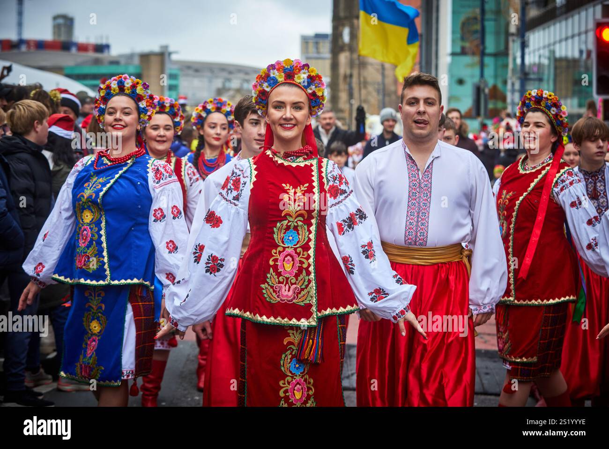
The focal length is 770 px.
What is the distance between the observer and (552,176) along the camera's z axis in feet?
17.2

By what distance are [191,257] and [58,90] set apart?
16.8 feet

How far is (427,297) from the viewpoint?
4.52 metres

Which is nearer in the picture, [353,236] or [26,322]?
[353,236]

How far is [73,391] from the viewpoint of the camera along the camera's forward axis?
20.7ft

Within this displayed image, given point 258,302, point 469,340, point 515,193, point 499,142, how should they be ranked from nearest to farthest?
1. point 258,302
2. point 469,340
3. point 515,193
4. point 499,142

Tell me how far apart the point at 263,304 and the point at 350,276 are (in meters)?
0.49

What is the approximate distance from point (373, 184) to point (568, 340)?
7.85 ft

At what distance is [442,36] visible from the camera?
198 ft

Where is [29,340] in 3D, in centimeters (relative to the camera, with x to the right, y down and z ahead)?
(-219, 92, 615)

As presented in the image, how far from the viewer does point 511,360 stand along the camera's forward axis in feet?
17.5

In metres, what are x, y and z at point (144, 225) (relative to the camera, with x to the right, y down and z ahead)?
(-0.97, 0.01, 4.64)

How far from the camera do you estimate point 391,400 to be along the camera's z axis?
4609 mm

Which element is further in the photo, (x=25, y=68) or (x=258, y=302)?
(x=25, y=68)

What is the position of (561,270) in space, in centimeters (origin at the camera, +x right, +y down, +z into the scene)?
(176, 31, 526)

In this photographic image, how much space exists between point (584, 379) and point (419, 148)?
245 centimetres

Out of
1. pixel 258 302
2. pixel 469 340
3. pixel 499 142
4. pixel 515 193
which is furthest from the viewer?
pixel 499 142

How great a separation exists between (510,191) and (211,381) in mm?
2438

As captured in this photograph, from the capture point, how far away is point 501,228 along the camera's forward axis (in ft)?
17.9

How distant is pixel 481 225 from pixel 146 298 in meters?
2.07

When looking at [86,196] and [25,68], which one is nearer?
[86,196]

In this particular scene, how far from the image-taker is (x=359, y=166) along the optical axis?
15.8 feet

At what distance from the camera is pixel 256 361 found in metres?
3.93
